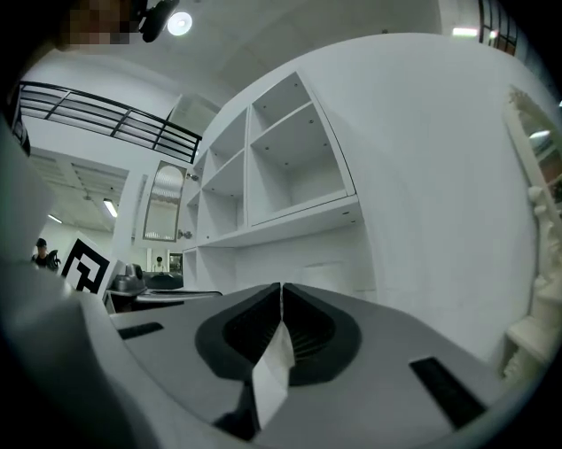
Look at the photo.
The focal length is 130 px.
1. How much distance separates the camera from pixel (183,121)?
Around 212 centimetres
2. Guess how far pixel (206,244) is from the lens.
Around 59 centimetres
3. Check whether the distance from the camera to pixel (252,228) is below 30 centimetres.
No
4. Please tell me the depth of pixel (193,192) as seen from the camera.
Around 91 centimetres
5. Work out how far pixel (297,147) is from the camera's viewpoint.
Around 48 centimetres
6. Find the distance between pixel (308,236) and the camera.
Around 55 centimetres
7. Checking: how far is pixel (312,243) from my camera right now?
Around 53 centimetres
